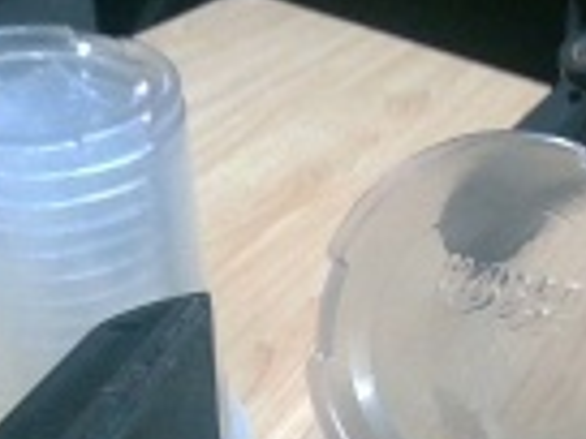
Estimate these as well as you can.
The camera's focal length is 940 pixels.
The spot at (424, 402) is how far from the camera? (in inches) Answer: 4.2 inches
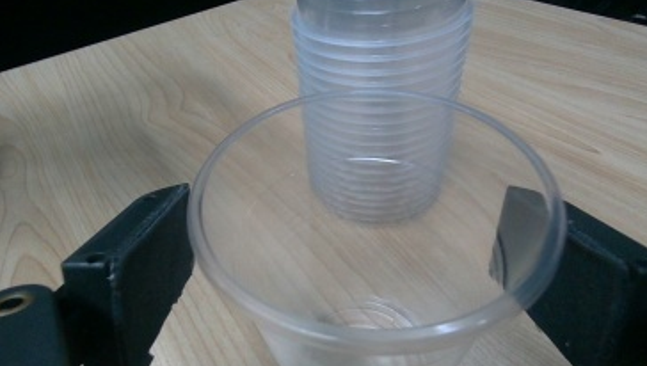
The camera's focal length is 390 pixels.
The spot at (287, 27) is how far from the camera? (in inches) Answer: 15.6 inches
